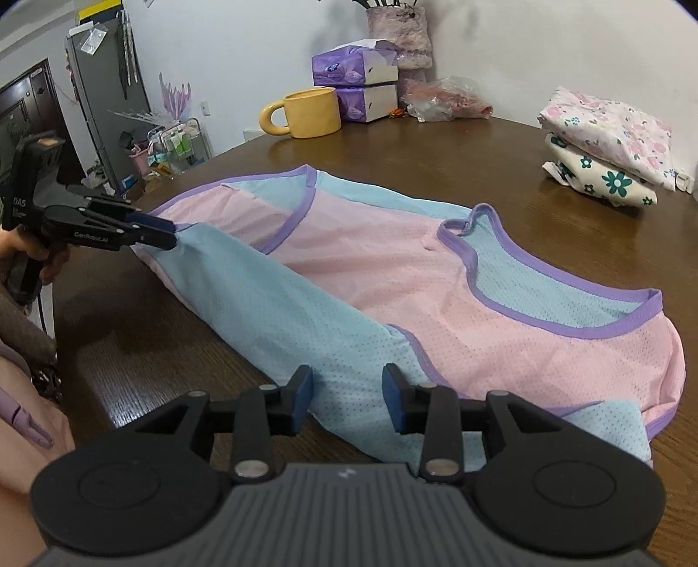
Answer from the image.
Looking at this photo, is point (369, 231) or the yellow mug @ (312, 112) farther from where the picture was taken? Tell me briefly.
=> I'd go with the yellow mug @ (312, 112).
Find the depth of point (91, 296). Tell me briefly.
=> 27.6 cm, roughly.
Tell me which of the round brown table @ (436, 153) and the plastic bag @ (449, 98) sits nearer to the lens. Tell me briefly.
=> the round brown table
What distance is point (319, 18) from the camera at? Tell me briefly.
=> Looks like 67.8 cm.
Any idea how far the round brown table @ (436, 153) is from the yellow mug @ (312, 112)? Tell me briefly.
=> They're about 22.6 cm apart.
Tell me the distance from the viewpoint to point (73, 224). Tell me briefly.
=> The depth is 20.1 cm.
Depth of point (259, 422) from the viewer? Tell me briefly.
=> 7.3 cm, roughly.
